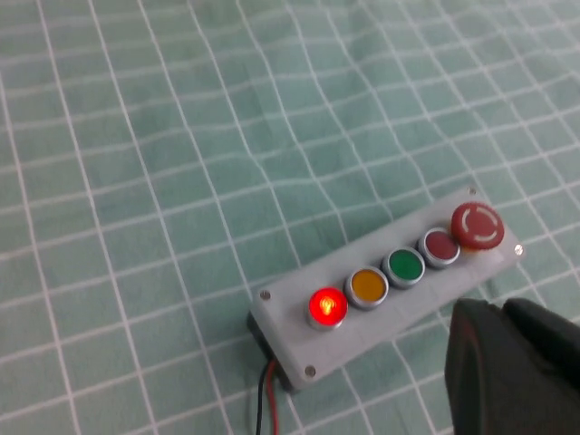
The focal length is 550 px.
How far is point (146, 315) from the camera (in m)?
0.410
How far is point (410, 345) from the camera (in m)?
0.431
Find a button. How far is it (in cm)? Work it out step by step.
Position in the image: (478, 230)
Edge pixels: (451, 226), (503, 226)
Span in the image = 503 - 451 = 52 px
True span ≈ 3.8 cm
Distance from the camera = focal length · true span / span in the image = 550 · 3.8 / 52 = 40.2 cm
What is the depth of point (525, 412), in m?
0.074
